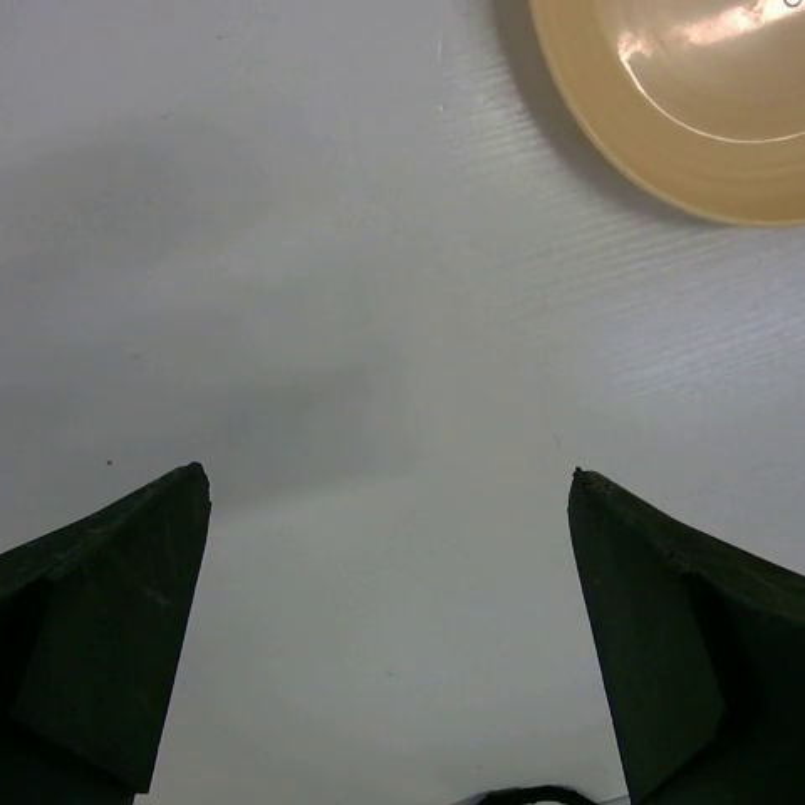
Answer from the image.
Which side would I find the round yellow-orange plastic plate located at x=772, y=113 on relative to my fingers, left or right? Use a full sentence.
With respect to the fingers, the round yellow-orange plastic plate located at x=772, y=113 is located on the right.
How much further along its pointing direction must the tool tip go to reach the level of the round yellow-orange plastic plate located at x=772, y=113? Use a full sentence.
Ignoring sideways offset, the round yellow-orange plastic plate located at x=772, y=113 is ahead of the fingertips along the gripper's pointing direction by 16.0 cm.
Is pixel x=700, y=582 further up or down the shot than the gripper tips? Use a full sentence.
Pixel x=700, y=582 is further down in the shot.
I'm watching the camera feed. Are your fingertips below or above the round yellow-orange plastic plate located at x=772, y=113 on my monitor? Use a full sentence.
In the frame, the fingertips are below the round yellow-orange plastic plate located at x=772, y=113.
